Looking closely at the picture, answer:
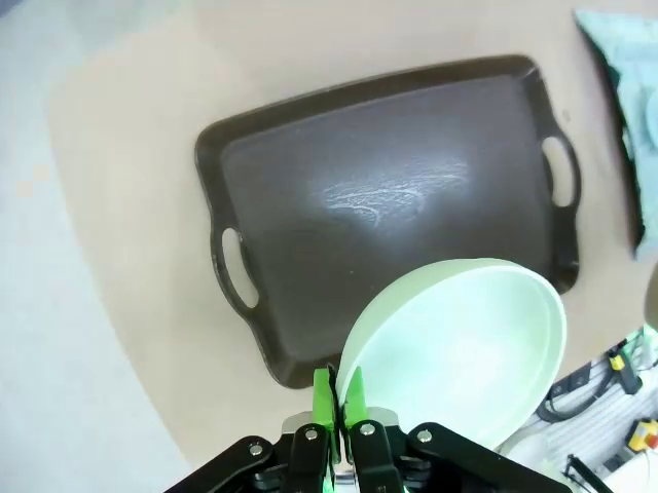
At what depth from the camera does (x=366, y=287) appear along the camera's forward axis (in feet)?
1.296

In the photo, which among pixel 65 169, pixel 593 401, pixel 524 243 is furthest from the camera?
pixel 593 401

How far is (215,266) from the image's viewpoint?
369 mm

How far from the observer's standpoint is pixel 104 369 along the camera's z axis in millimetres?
405

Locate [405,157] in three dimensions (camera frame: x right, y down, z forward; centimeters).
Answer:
(8.6, -10.1, 37.4)

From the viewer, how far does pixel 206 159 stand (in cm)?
34.7

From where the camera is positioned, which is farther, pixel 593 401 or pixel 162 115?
pixel 593 401

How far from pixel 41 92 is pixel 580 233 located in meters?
0.697

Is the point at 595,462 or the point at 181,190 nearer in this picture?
the point at 181,190

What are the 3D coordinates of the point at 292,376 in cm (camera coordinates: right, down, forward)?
(-3.3, 13.3, 39.2)

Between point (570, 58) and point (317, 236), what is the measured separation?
0.425 metres

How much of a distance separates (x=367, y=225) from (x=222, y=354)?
0.209 metres

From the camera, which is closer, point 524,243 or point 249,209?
point 249,209

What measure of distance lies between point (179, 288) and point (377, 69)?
306 millimetres

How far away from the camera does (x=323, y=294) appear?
1.281 feet

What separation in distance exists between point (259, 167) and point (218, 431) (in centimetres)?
31.0

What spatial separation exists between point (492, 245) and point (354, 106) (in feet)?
0.735

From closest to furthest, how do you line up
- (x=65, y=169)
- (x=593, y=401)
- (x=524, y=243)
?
(x=65, y=169) → (x=524, y=243) → (x=593, y=401)

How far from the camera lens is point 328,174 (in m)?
0.367

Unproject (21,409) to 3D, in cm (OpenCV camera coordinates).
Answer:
(-45.0, 23.1, 38.8)

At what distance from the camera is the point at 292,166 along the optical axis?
361mm

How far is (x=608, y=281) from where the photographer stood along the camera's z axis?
0.448 metres

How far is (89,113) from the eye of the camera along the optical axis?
0.319 metres
